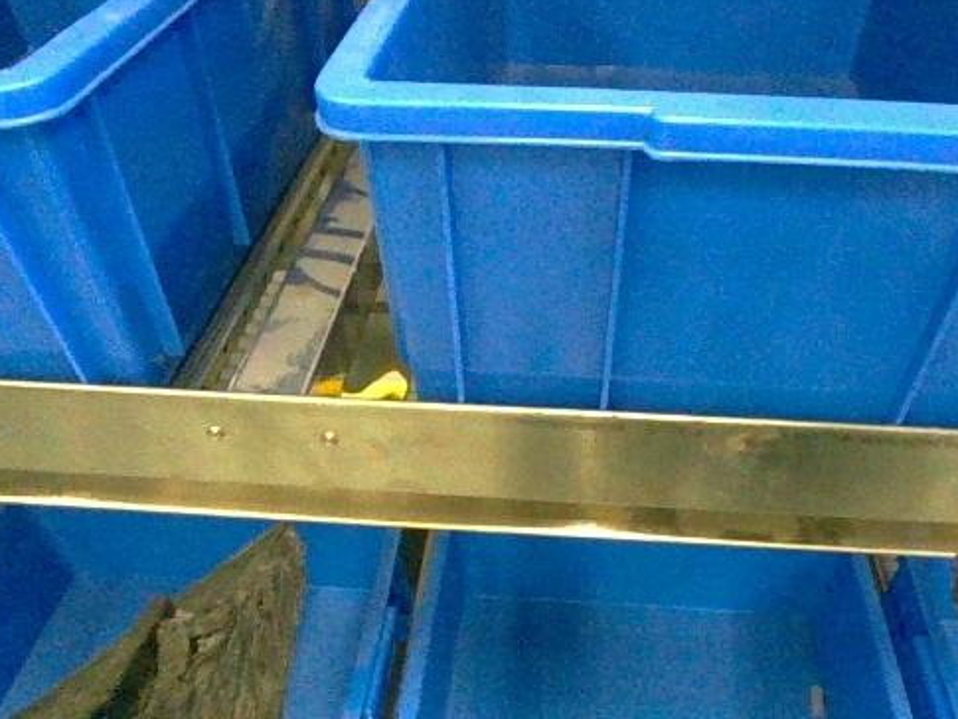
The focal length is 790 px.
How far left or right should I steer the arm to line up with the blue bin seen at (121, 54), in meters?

left by 0.184

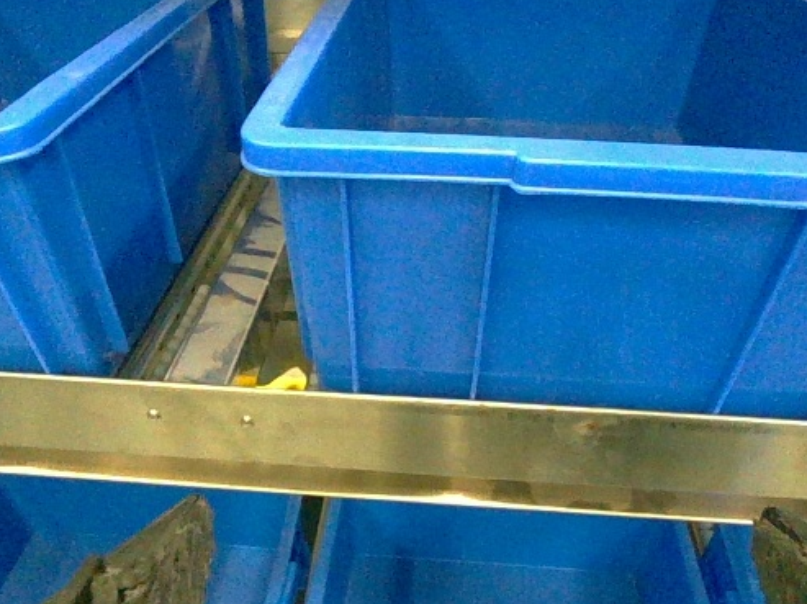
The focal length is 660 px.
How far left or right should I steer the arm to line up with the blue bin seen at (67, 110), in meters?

left by 0.180

